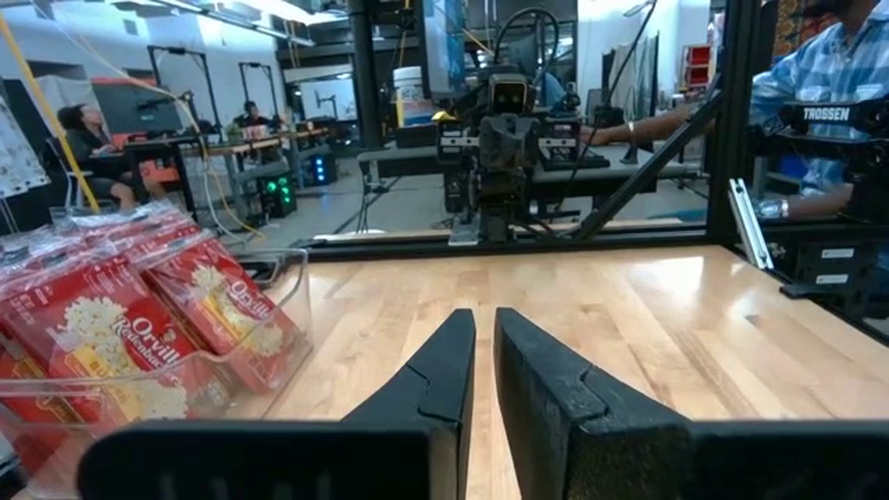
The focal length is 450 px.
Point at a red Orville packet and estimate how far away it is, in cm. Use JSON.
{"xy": [204, 284], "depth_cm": 43.0}
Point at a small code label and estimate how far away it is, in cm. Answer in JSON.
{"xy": [835, 252], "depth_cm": 70.2}
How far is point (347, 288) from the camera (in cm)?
66.9
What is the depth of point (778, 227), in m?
0.72
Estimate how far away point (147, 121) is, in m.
4.22
